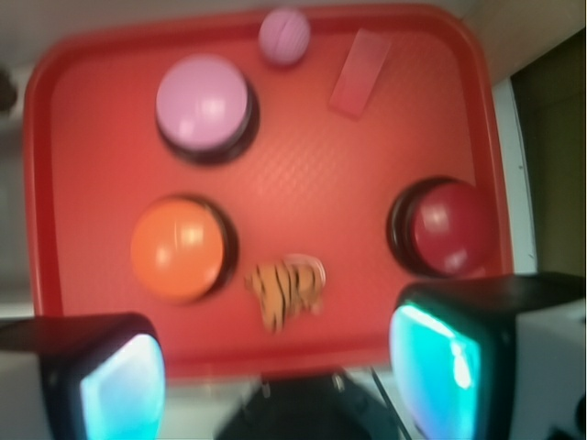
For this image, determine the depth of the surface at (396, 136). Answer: Approximately 26.0 centimeters.
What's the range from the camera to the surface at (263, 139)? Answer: Approximately 25.9 centimeters.
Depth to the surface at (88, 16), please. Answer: Approximately 24.1 centimeters.
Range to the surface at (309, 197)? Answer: Approximately 25.7 centimeters.
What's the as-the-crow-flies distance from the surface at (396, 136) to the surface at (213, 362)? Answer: Approximately 24.8 centimeters.
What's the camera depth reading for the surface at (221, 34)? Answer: Approximately 26.0 centimeters.
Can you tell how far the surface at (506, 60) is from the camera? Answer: Approximately 22.5 centimeters.
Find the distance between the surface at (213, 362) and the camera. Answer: Approximately 24.6 centimeters.
